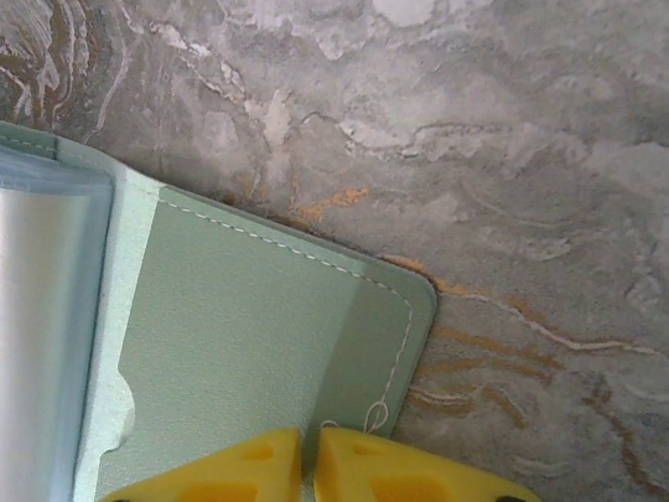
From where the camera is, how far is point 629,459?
0.242 ft

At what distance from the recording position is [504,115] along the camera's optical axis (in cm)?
7.6

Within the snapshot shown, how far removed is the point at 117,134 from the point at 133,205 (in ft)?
0.06

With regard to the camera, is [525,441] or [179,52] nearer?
[525,441]

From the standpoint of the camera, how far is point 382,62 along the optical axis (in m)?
0.08

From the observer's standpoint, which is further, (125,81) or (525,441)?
(125,81)

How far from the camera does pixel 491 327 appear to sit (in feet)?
0.26

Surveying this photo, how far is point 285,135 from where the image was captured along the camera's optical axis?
0.09 m

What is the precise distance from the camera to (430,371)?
0.280ft

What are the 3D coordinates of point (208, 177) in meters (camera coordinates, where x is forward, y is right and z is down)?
(0.101, -0.027, -0.015)

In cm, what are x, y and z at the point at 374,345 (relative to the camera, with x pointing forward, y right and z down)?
(8.8, 0.7, 1.7)

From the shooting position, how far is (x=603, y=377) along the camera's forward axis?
74 mm

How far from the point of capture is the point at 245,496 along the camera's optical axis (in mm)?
70

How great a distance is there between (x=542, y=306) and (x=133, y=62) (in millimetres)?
98

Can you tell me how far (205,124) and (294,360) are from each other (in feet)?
0.17

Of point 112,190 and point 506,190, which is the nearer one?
point 506,190

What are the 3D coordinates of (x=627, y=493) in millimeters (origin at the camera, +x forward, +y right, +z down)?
(74, 45, 37)

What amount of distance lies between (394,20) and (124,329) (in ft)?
0.28

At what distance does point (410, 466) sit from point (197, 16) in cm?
9.3

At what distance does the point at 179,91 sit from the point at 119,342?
0.191 feet

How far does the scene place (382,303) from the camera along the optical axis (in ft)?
0.28
